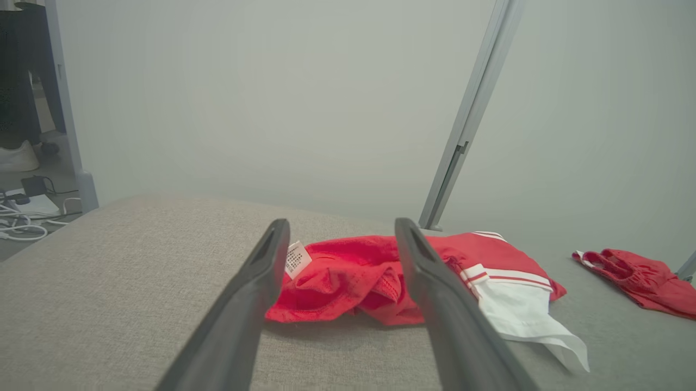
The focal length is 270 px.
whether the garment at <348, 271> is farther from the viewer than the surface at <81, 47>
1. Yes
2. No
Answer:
2
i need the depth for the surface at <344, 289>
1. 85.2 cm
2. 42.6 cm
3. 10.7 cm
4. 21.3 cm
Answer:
4
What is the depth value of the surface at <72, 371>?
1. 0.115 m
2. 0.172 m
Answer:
2
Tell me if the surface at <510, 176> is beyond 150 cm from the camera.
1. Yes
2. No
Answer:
2
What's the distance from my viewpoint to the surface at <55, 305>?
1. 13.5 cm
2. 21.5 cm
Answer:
2
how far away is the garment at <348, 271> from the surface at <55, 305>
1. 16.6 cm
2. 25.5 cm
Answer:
2
